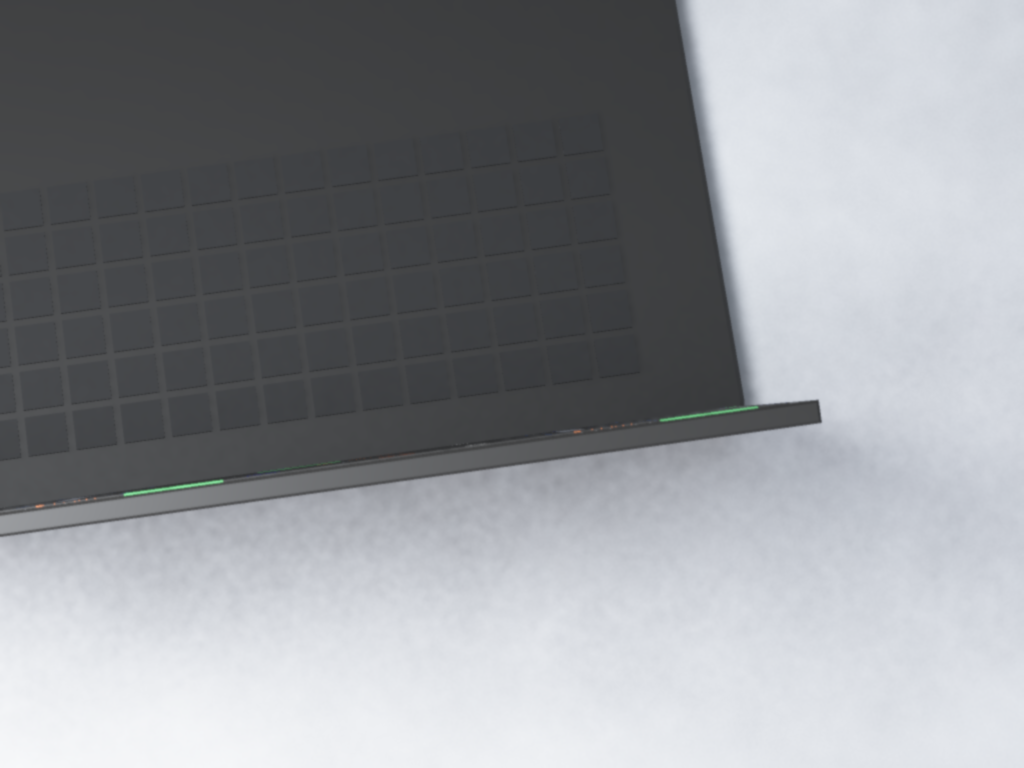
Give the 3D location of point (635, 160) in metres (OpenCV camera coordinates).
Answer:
(0.050, -0.091, 1.372)

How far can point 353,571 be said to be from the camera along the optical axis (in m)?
1.335

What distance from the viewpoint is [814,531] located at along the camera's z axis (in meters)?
1.341

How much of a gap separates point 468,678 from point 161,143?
0.826 feet

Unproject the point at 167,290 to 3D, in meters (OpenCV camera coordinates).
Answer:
(-0.138, -0.037, 1.354)

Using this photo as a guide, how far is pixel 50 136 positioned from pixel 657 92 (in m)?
0.248

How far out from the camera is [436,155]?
1.371m

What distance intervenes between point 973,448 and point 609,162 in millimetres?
186

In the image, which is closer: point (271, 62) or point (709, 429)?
point (709, 429)

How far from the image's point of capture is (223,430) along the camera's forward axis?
133.8 cm

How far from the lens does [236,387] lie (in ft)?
4.408

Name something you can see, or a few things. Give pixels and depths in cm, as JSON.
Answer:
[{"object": "laptop", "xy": [347, 249], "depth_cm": 135.9}]

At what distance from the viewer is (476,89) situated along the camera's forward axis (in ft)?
4.528

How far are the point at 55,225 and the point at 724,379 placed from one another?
0.276m

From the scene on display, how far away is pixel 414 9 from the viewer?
1.390 meters

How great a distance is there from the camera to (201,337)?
4.426 feet

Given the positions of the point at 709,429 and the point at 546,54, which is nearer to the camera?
the point at 709,429

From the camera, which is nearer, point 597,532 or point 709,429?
point 709,429
